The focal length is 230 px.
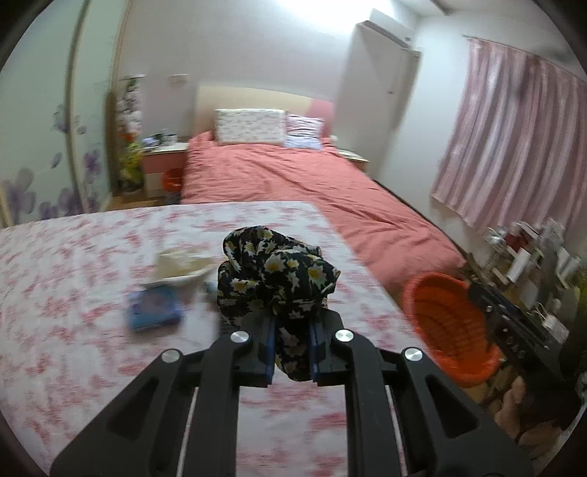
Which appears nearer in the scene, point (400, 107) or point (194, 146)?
point (194, 146)

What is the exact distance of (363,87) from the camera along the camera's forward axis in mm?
2186

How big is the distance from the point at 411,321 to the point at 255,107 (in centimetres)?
217.2

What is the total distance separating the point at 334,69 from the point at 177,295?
8.754ft

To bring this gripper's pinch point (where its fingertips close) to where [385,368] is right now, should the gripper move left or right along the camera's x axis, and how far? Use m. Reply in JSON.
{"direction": "right", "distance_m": 0.032}

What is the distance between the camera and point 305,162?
1.756 m

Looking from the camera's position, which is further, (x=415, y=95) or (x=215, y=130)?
(x=415, y=95)

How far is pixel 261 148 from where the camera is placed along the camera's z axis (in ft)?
6.051

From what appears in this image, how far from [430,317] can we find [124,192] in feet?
8.101

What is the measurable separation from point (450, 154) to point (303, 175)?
1859mm

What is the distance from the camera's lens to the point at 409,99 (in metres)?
2.342

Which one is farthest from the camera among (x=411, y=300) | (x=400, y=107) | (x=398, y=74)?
(x=400, y=107)

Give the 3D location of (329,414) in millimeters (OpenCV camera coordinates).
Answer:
(41, 189, 189)

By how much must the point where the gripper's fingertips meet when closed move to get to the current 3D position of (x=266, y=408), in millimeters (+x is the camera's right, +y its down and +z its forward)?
(-26, 140, 55)

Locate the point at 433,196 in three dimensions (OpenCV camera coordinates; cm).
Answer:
(169.1, -52.5, 228.2)

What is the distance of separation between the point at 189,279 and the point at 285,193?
100.4cm

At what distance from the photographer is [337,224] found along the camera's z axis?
1050 mm

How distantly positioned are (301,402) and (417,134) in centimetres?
313.8

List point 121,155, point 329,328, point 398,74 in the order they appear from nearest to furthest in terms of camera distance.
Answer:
1. point 329,328
2. point 121,155
3. point 398,74

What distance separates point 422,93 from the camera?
2.126 m

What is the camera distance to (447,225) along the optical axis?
2.219m

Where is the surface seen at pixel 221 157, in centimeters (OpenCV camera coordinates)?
(-50.5, -59.4, 149.8)

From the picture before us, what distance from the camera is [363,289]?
36.0 cm

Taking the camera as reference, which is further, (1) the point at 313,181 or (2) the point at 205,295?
(1) the point at 313,181

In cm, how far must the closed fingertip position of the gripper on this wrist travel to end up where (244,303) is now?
3.3

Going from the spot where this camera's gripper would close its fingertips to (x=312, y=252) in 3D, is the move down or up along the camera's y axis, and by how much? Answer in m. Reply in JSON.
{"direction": "up", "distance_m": 0.028}

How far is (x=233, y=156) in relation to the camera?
5.149 feet
